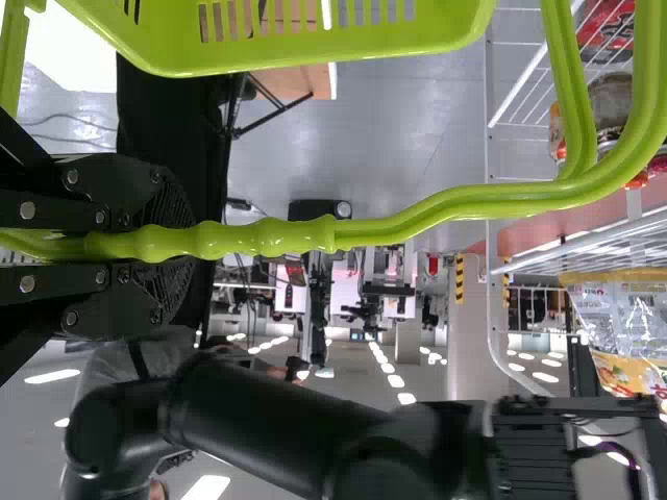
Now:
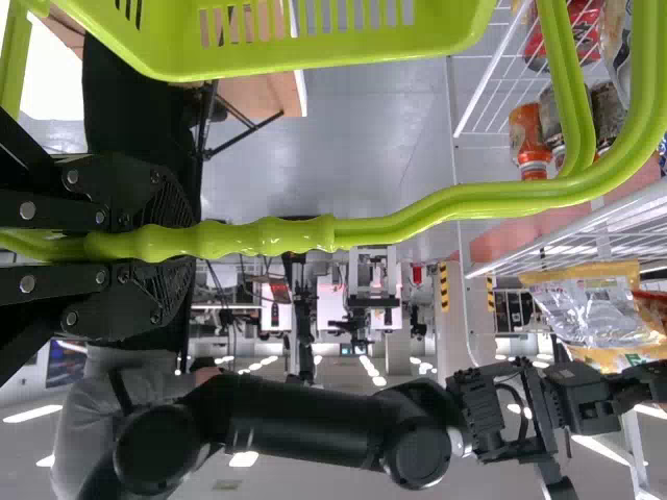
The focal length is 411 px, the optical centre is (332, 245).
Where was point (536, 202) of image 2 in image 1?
moved
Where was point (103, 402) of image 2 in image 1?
[121, 371]
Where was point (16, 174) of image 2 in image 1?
on the gripper
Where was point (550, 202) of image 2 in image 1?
moved
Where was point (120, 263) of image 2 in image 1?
on the gripper
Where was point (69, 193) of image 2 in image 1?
on the gripper
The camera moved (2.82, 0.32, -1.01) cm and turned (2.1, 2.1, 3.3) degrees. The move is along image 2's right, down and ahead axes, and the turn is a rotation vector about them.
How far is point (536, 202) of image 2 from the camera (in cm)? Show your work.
In image 1: it moved, so can't triangulate
Depth ≈ 17.7 cm
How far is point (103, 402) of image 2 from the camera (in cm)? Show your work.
In image 1: (121, 371)
Lens distortion: small
Corrected for the turn = (121, 371) rotated by (-2.1, -2.1, -3.3) degrees = (107, 403)
Disparity in x = 107 − 103 = 4 px, too small to triangulate
Depth ≈ 112.4 cm
